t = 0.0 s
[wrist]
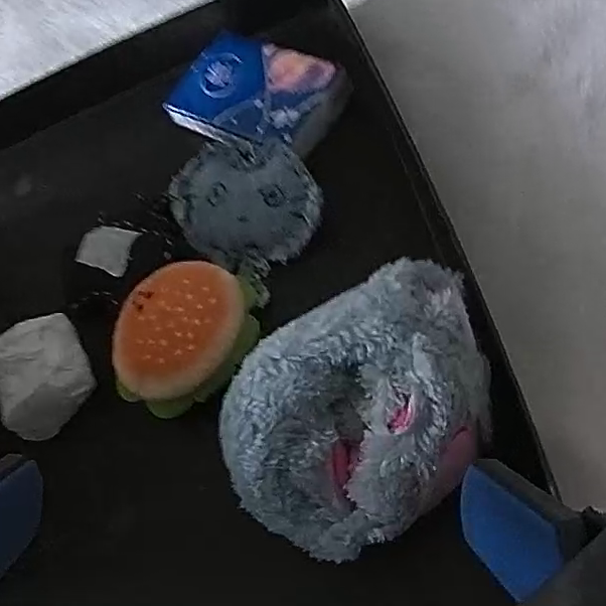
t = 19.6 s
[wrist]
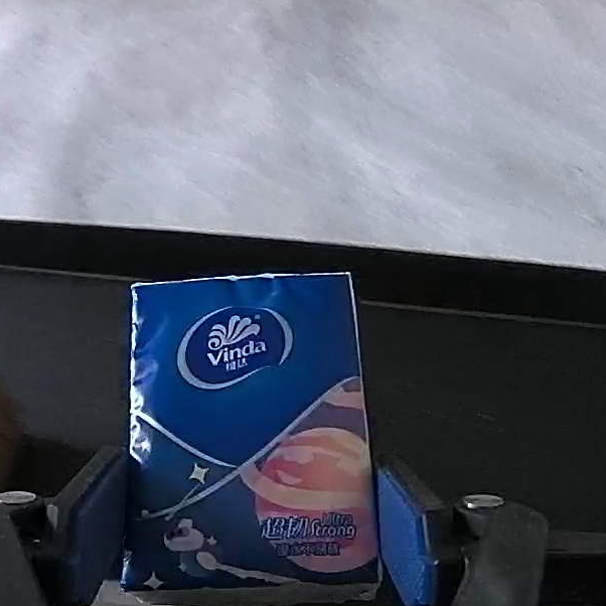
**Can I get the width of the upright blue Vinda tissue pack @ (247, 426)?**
1.8 in

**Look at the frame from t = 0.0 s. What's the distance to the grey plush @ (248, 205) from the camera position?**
11.2 in

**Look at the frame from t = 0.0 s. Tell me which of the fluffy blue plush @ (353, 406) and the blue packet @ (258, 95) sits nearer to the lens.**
the fluffy blue plush

